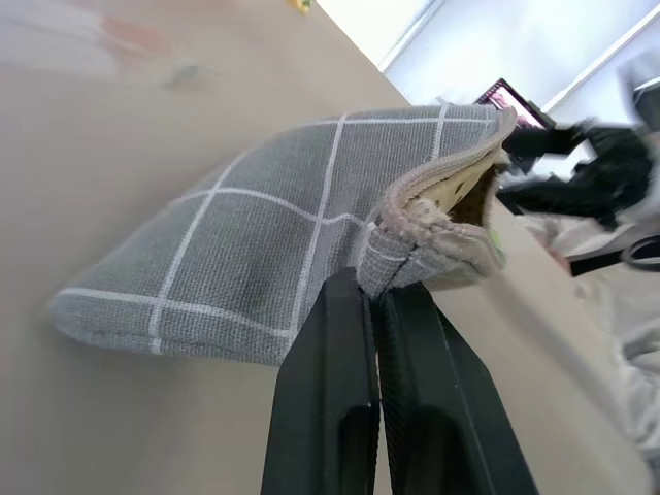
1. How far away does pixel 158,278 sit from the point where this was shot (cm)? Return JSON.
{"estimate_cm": 11.3}
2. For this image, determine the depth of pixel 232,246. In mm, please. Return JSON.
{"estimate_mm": 121}
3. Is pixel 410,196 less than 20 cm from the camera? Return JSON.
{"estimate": true}
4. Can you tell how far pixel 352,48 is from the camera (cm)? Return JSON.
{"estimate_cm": 68.2}
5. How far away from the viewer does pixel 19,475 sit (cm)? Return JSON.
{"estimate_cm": 7.8}
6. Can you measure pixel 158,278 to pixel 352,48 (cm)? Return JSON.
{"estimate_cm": 67.2}
